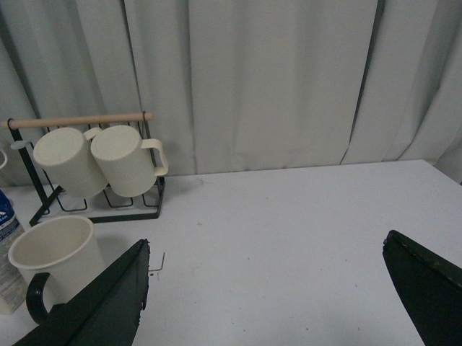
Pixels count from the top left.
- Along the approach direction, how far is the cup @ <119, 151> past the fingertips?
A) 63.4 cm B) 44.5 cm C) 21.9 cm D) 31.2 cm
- D) 31.2 cm
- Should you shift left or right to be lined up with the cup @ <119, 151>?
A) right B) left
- B) left
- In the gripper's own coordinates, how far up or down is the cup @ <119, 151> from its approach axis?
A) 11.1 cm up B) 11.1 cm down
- B) 11.1 cm down
